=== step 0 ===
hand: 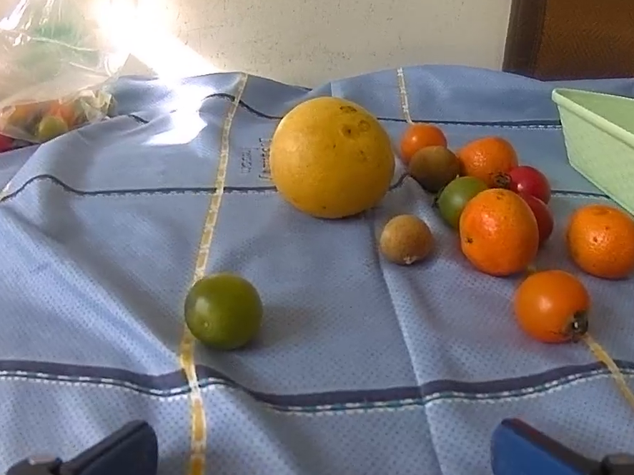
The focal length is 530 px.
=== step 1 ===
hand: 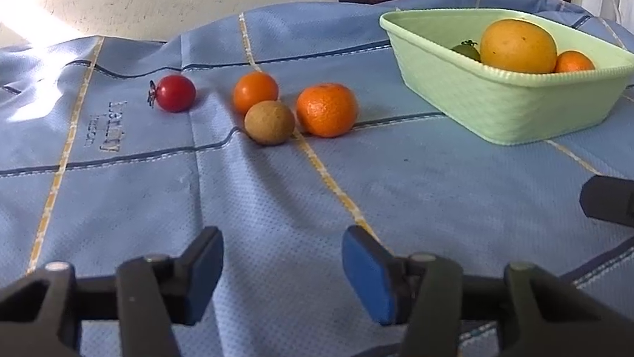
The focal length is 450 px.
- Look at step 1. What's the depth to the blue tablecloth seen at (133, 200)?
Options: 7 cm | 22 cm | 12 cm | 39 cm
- 22 cm
